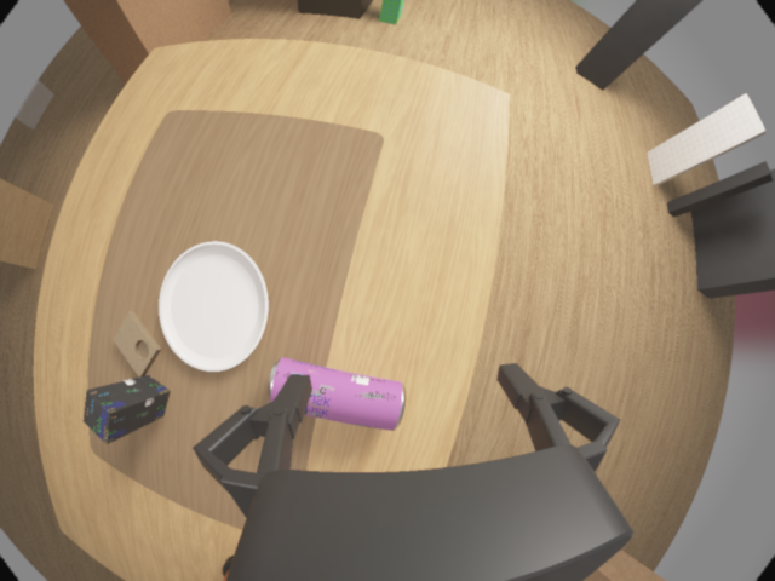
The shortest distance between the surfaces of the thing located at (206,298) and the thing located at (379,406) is 0.03 meters.
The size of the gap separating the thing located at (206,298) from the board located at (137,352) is 0.02 meters.
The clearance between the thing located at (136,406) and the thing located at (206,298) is 0.05 meters.
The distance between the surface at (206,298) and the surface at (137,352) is 0.13 meters.
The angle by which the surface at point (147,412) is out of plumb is 0 deg.
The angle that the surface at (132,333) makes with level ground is 0 deg.
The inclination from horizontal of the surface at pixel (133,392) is 90 deg.
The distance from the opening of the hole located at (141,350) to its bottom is 0.01 meters.
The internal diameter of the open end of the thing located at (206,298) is 0.14 meters.
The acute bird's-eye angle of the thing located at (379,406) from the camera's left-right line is 12 deg.
